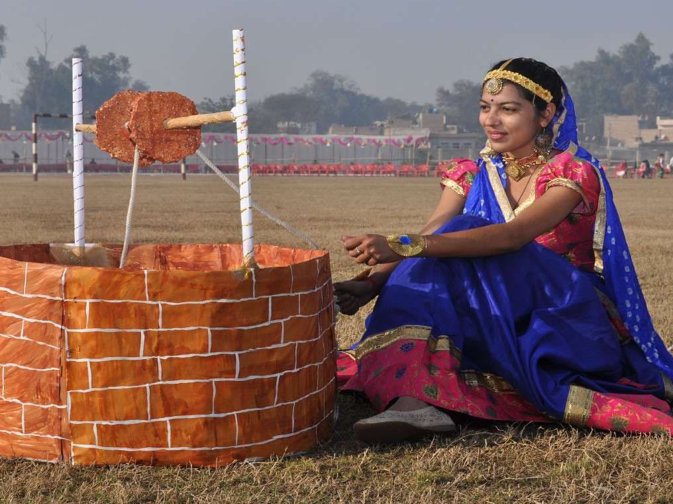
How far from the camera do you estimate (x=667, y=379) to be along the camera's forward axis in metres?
3.19

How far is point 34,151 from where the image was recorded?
29870 mm

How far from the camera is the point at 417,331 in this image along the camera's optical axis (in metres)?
2.83

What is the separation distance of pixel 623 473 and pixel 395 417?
582 millimetres

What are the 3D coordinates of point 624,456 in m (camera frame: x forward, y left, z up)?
(2.64, -0.74, -0.53)

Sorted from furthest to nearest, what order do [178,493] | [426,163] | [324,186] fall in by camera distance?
[426,163], [324,186], [178,493]

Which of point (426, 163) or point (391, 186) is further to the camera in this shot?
point (426, 163)

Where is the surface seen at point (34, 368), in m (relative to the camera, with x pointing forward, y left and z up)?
(2.47, 0.74, -0.28)

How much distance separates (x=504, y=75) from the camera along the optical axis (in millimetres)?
3098

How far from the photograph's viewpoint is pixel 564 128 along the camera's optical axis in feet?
10.6

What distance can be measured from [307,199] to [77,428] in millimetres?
17038

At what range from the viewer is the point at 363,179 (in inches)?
1510

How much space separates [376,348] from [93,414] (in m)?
0.86

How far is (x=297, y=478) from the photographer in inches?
95.3

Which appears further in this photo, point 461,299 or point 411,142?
point 411,142

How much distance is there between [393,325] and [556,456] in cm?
58

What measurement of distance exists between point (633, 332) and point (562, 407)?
1.60 ft

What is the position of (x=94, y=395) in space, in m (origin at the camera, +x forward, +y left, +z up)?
(2.42, 0.58, -0.34)

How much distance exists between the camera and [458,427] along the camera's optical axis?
2.91 meters

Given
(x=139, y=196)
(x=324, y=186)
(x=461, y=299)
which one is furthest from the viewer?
(x=324, y=186)

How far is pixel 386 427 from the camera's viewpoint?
2.65m

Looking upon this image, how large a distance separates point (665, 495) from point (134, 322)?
51.0 inches

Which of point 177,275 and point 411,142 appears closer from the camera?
point 177,275
